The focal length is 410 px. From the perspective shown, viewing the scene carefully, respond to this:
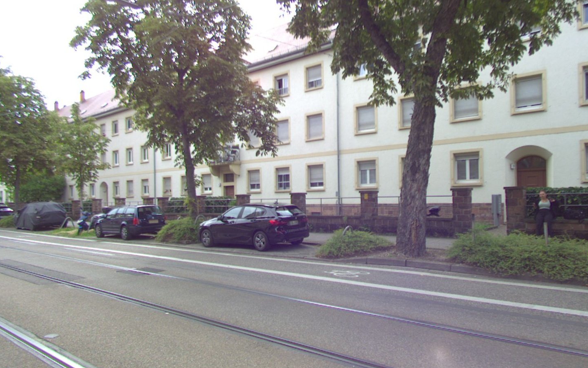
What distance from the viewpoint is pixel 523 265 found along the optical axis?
24.8 ft

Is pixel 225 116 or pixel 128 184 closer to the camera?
pixel 225 116

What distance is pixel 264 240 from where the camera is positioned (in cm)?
1233

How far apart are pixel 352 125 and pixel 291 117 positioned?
15.2 feet

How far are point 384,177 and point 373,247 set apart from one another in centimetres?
1116

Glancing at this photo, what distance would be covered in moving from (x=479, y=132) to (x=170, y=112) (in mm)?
13576

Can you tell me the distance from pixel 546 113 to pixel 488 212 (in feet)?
15.5

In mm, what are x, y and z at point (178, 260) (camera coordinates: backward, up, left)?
(-11620, -2087, 3223)

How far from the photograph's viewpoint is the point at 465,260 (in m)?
8.47

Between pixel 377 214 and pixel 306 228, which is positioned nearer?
pixel 306 228

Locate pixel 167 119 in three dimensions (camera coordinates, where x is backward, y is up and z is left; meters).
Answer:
(-19.10, 2.84, 5.75)

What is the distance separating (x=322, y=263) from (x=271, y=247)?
2.32 meters

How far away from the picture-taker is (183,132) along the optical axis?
16552 millimetres

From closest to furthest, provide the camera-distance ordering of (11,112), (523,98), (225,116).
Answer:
(225,116) < (523,98) < (11,112)

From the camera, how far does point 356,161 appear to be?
22.9m

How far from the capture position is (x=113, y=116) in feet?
135

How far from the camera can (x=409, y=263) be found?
29.4 ft

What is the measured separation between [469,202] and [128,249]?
40.2 ft

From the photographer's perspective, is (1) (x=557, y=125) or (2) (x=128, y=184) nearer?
(1) (x=557, y=125)

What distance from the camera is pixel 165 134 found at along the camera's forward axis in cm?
1910

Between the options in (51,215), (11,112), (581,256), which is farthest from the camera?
(11,112)

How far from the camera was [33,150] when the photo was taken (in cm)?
2904

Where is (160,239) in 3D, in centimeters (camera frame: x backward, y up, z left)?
(-1642, -212, 527)
